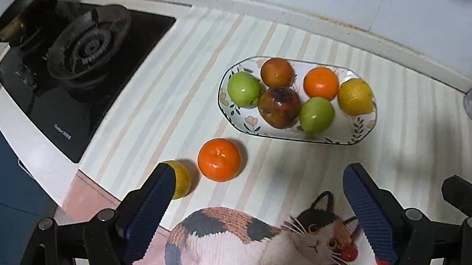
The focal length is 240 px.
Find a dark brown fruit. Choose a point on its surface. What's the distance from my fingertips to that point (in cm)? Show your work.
Where the fingertips would meet: at (257, 161), depth ≈ 13.1 cm
Dark brown fruit: at (279, 104), depth ≈ 34.7 cm
Forward = object depth − fingertip depth = 34.7 − 13.1 = 21.6 cm
Right of the fingertips ≈ 3.1 cm
Down from the fingertips ≈ -2.7 cm
Total distance = √(forward² + right² + down²) = √(21.6² + 3.1² + (-2.7)²) = 22.0 cm
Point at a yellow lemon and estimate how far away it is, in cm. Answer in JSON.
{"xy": [354, 93], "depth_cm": 36.4}
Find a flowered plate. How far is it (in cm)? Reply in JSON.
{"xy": [348, 130], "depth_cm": 38.8}
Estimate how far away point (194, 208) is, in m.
0.327
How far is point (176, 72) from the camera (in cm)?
45.7
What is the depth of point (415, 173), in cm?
35.4
